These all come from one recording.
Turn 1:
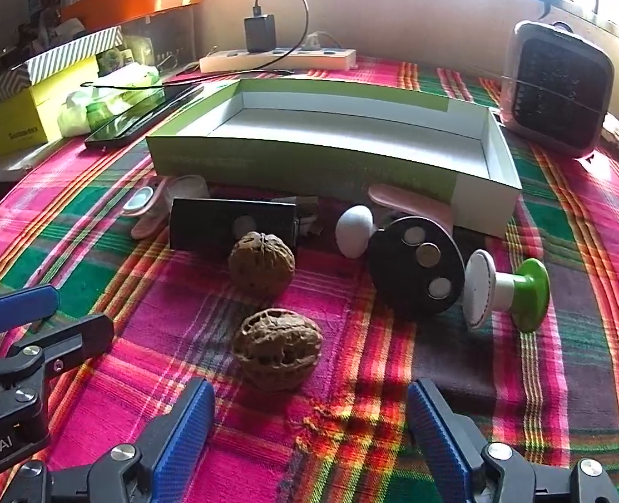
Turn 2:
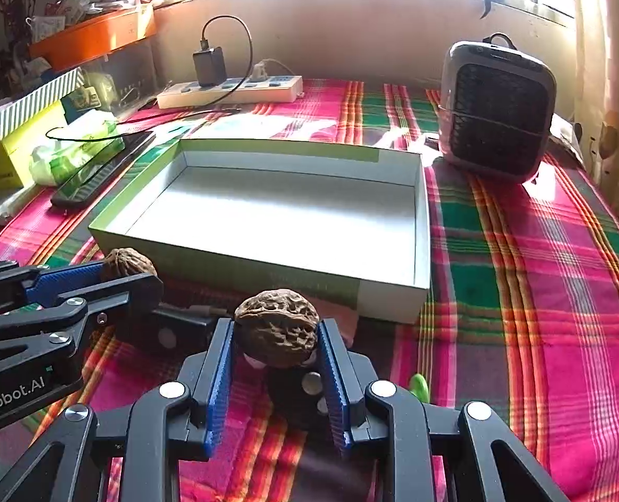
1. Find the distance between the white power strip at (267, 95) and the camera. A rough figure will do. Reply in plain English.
448 mm, roughly.
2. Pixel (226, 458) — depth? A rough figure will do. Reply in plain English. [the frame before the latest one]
That's 100 mm.
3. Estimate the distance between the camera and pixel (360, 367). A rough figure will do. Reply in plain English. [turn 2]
The camera is 91 mm from pixel (360, 367).
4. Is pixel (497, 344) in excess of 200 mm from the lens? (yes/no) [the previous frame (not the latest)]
No.
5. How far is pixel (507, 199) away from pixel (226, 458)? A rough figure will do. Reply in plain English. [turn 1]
180 mm
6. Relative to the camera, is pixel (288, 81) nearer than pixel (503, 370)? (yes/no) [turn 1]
No.
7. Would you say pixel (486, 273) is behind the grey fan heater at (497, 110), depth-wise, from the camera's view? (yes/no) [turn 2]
No.
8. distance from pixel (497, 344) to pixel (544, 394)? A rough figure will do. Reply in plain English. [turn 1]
I get 32 mm.
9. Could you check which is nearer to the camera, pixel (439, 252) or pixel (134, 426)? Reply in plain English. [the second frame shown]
Pixel (134, 426).
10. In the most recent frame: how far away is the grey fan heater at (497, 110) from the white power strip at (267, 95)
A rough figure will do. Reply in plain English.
roughly 334 mm
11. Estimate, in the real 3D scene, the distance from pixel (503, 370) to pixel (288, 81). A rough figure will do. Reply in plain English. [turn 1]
It's about 296 mm.
